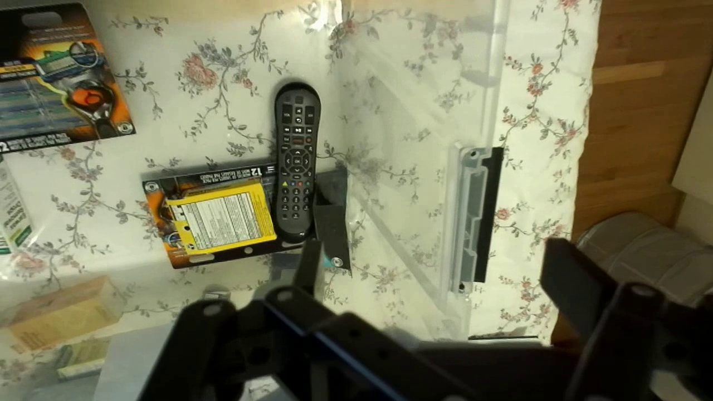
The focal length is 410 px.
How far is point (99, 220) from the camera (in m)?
0.509
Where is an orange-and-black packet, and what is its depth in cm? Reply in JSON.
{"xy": [225, 255], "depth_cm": 54.3}
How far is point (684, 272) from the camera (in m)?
1.514
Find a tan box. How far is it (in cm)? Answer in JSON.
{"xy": [63, 316], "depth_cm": 51.2}
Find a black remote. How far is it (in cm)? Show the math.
Position in the image: (297, 162)
Opposite edges: (297, 83), (297, 242)
Apparent span = 242 - 83 = 159 px
Physical span ≈ 19.8 cm
Distance = focal length × physical span / apparent span = 410 × 19.8 / 159 = 51.1 cm
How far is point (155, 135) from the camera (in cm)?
47.2
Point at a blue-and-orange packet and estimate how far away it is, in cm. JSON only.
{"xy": [55, 78], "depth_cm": 39.9}
